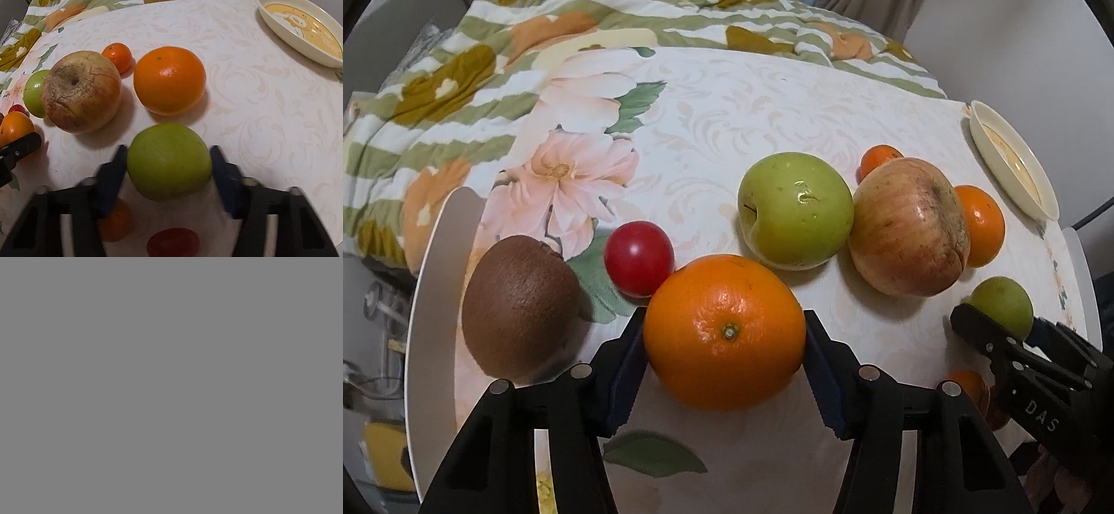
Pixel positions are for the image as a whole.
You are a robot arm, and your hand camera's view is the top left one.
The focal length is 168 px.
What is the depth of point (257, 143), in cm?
12.2
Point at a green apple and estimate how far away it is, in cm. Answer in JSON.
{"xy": [169, 161], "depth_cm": 8.4}
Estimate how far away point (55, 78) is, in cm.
10.6
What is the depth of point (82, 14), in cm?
59.7
